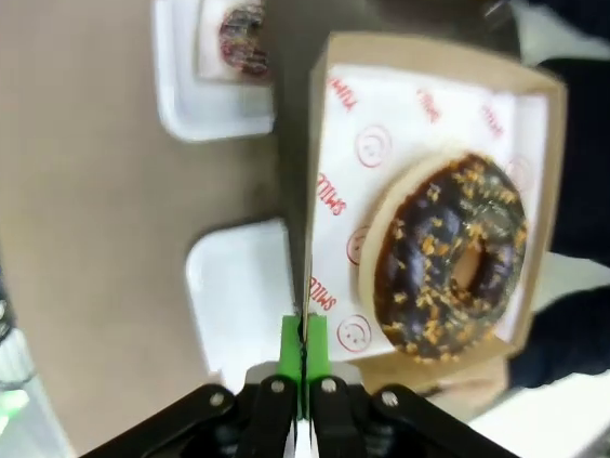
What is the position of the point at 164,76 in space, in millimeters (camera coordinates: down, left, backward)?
(-176, 160, -407)

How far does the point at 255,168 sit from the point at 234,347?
0.796 ft

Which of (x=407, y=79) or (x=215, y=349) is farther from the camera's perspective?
(x=215, y=349)

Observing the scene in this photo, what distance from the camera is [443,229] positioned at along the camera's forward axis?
154 mm

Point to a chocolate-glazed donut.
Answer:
[454,258]

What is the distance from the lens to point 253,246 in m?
0.494

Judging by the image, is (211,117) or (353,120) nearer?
(353,120)

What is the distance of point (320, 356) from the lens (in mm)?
120

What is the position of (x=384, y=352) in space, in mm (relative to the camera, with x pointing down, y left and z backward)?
(65, -42, -196)

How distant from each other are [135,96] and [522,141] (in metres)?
0.412

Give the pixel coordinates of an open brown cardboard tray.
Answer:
(339, 76)

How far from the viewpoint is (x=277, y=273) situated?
515mm

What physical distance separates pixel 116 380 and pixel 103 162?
297 millimetres

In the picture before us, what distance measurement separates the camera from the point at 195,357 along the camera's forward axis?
507 mm

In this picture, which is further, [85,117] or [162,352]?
[162,352]

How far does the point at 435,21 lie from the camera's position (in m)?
0.301

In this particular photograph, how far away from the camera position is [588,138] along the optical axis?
46.9cm

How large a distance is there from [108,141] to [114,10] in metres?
0.168

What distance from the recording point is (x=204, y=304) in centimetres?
47.3
